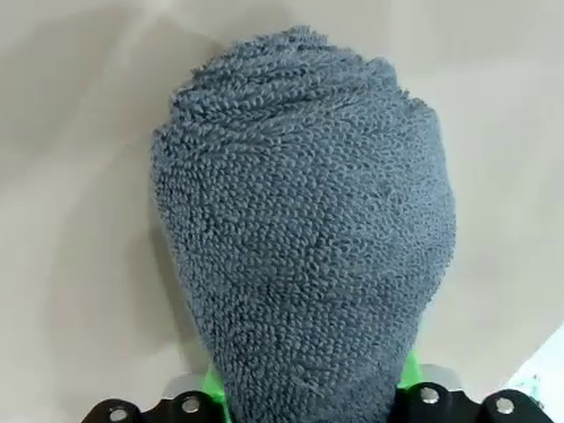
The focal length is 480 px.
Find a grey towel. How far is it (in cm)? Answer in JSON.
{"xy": [301, 186], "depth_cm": 10.8}
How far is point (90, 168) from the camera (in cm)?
12.8
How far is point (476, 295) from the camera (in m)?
0.261
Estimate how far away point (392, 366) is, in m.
0.113
